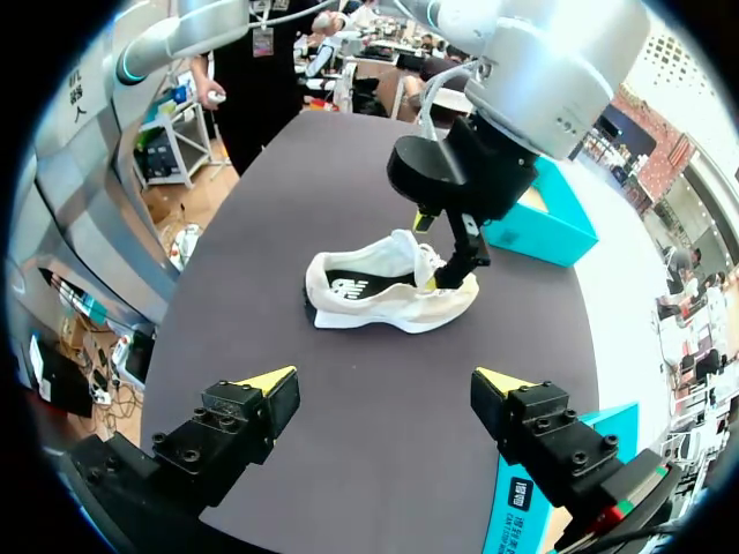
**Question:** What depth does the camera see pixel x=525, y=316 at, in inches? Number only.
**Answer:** 18

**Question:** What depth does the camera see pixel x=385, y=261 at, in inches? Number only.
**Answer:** 15

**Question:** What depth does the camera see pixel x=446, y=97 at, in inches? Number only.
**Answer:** 51

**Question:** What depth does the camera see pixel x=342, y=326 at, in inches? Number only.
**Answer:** 15

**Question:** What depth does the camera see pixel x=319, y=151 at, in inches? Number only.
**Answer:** 24

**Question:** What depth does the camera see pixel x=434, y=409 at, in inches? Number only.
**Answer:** 13

